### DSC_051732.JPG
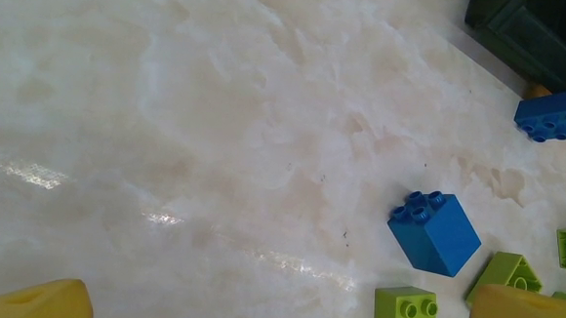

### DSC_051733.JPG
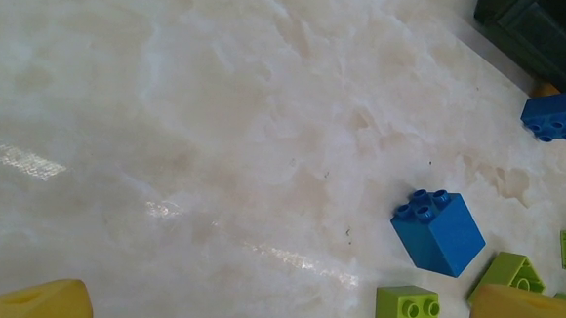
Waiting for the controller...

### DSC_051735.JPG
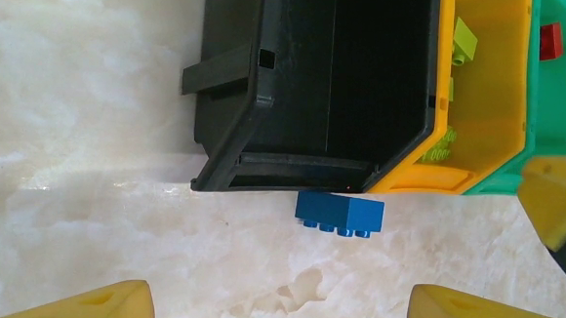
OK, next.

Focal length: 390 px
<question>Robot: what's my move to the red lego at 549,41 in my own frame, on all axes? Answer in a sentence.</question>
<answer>Getting the fingertips onto the red lego at 549,41 requires moving 25.0 centimeters right, 1.8 centimeters up and 29.8 centimeters forward.</answer>
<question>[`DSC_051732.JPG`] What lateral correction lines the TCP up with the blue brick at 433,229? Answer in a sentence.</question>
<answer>In the left-right direction, the blue brick at 433,229 is displaced from the claw by 8.8 centimeters right.</answer>
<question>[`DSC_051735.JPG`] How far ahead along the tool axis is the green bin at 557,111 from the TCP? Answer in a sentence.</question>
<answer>For the fingertips to be even with the green bin at 557,111, the arm must advance 28.4 centimeters.</answer>
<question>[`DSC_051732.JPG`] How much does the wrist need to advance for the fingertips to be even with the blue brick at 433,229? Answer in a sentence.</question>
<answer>The remaining forward travel before the fingers are even with the blue brick at 433,229 is 11.2 centimeters.</answer>
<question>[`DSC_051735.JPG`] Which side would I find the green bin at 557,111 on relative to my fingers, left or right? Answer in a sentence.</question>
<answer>In the photo, the green bin at 557,111 is found to the right of the gripper.</answer>
